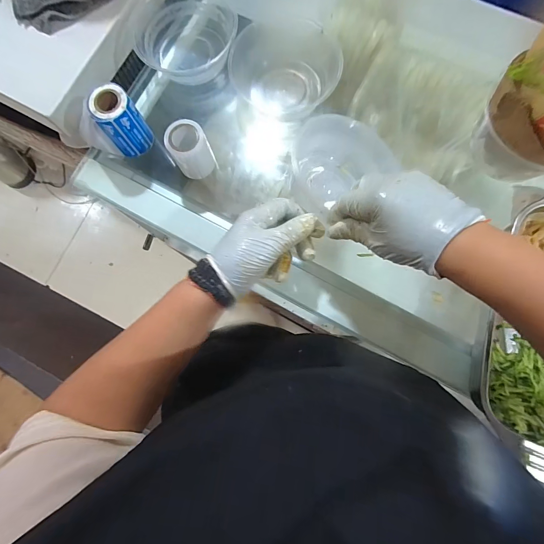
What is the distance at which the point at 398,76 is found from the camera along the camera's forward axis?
0.581 m

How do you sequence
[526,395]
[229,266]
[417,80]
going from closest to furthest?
[229,266]
[526,395]
[417,80]

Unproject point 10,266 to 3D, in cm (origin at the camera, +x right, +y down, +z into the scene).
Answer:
(-126.2, -2.6, 160.0)

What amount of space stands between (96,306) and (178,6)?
4.264 feet

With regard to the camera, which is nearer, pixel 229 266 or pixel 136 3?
pixel 229 266

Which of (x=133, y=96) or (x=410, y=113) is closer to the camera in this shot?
(x=133, y=96)

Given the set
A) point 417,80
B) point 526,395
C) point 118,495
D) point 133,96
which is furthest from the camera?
point 417,80

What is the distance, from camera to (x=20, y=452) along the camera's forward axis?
272 millimetres

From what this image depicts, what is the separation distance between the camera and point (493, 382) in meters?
0.393

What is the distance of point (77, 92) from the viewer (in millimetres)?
451

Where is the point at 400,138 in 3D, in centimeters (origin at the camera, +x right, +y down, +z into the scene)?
(22.8, -23.8, 58.9)

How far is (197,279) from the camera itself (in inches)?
12.42

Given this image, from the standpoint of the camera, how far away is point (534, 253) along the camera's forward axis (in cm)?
25.0

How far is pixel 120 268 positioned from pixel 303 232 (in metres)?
1.340

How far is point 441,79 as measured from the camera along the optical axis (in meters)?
0.576

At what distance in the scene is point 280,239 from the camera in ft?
1.081

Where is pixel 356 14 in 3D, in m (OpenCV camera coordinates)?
(0.153, -0.467, 0.601)

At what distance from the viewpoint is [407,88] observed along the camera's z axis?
58.7cm

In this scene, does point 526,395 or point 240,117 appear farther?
point 240,117

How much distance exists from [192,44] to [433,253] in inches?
18.70

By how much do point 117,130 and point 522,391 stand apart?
0.563m

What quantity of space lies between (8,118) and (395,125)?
751 mm

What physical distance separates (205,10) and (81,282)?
1347 mm
